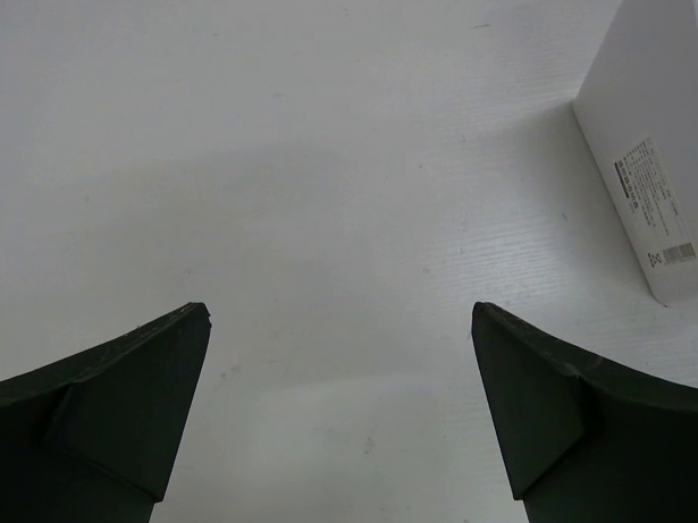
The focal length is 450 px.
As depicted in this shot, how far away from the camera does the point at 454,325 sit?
0.850 ft

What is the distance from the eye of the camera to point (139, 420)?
0.104 meters

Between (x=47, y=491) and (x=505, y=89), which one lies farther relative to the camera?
(x=505, y=89)

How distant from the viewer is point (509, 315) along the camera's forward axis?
0.412 ft

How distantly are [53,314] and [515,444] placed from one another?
1.004 feet

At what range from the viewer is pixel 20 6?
375 millimetres

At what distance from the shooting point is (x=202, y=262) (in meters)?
0.292

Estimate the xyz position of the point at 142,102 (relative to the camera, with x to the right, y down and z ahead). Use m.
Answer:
(-0.155, -0.119, 0.332)

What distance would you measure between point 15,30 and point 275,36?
0.744 ft

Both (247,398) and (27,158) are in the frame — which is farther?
(27,158)

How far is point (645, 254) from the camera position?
242 millimetres

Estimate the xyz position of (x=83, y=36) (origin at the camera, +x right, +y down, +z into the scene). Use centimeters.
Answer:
(-21.4, -18.1, 35.7)

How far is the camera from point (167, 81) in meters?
0.334

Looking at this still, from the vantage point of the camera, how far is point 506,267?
26.3 cm

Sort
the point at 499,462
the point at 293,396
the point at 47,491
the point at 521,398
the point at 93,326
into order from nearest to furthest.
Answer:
the point at 47,491 < the point at 521,398 < the point at 499,462 < the point at 293,396 < the point at 93,326

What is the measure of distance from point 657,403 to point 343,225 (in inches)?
9.07

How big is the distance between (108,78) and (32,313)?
18.4cm

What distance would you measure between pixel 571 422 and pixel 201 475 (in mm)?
238

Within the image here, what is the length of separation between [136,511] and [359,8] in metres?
0.335

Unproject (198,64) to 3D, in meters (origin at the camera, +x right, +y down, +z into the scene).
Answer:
(-0.113, -0.148, 0.333)

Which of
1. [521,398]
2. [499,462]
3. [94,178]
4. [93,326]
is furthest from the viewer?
[94,178]

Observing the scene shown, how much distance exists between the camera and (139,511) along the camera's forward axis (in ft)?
0.341

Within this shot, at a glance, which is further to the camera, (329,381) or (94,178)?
(94,178)
